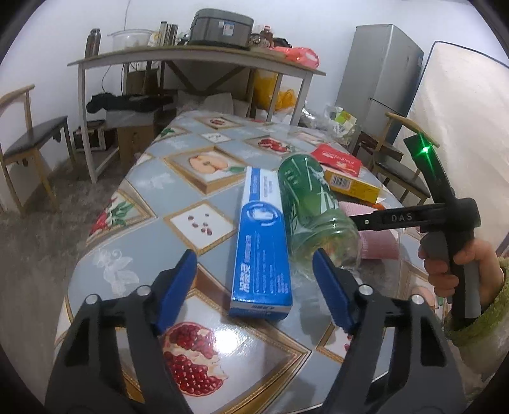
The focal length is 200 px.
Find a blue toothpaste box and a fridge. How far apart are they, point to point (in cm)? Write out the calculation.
Blue toothpaste box: pixel (261, 242), depth ≈ 17.3 cm
Fridge: pixel (379, 69), depth ≈ 121.9 cm
Offset across the image ≈ 170.0 cm
Depth offset = 121.9 - 17.3 = 104.6 cm
Total distance = sqrt(offset across the image^2 + depth offset^2) = sqrt(170.0^2 + 104.6^2) = 199.6 cm
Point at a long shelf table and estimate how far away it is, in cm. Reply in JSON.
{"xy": [191, 53], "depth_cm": 57.4}
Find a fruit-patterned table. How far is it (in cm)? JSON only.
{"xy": [142, 191], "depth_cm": 23.4}
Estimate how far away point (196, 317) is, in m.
0.134
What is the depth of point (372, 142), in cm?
126.7
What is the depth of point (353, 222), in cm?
18.0
